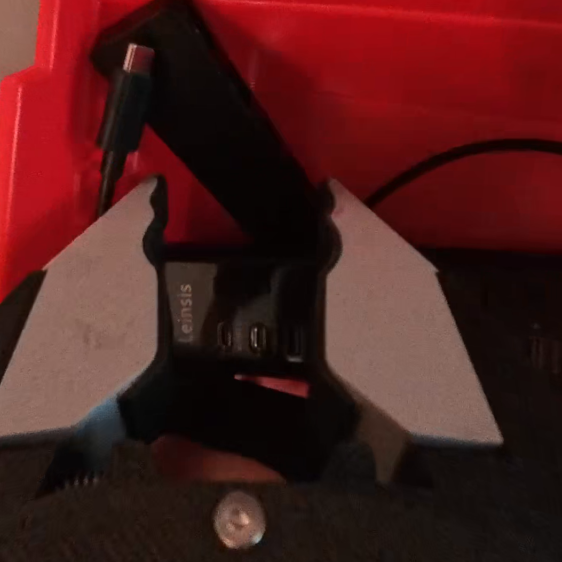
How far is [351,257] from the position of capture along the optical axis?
98 mm

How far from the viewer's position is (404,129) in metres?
0.170

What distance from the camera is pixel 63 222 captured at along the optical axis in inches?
4.61

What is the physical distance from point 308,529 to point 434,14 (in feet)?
0.349

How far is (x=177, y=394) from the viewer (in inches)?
6.81

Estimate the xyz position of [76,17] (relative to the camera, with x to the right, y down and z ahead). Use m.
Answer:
(-0.054, -0.070, 0.100)

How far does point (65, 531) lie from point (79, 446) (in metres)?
0.015

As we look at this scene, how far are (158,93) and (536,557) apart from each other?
120 millimetres

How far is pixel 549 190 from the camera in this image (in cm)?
17.0

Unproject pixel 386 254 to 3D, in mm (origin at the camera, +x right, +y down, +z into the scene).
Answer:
(23, -7, 99)

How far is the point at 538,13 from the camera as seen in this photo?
92 mm

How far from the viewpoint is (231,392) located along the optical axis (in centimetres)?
17.8

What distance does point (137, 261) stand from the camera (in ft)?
0.304

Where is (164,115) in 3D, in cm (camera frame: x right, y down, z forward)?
(-3.5, -5.0, 11.9)

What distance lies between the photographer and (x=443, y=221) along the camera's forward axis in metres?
0.179
